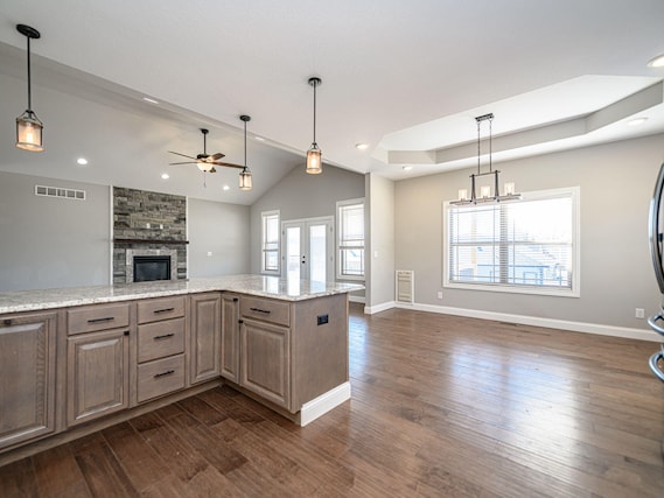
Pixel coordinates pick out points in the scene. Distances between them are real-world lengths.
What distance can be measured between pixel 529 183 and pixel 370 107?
11.1ft

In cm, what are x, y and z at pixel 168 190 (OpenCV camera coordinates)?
(-407, -145, 700)

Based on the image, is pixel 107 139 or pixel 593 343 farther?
pixel 107 139

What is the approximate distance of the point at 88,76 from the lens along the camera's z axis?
8.42 feet

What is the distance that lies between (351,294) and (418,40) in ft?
18.1

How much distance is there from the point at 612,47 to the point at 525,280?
3586 millimetres

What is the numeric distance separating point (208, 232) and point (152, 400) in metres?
6.44

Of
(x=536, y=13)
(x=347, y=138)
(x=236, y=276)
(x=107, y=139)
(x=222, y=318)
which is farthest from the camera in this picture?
(x=107, y=139)

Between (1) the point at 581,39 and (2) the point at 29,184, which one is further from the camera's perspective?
(2) the point at 29,184

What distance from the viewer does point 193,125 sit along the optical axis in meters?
5.00

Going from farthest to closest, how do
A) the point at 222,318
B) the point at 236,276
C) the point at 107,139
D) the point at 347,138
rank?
1. the point at 107,139
2. the point at 347,138
3. the point at 236,276
4. the point at 222,318

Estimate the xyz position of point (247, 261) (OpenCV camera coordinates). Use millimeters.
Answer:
(-2674, 403, 9010)

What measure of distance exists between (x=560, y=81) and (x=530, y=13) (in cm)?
107

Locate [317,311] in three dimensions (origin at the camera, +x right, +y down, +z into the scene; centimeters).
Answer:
(-11, 47, 217)

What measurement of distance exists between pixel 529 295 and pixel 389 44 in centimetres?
452

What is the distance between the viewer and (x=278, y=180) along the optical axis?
806 cm

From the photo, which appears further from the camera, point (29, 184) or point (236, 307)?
point (29, 184)

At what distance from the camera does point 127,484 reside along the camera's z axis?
4.86ft

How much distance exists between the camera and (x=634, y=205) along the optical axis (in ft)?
13.5

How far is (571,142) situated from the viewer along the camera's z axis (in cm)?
425

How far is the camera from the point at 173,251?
723cm

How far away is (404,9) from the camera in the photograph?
1768mm

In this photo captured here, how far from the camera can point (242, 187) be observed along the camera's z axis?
3317 millimetres
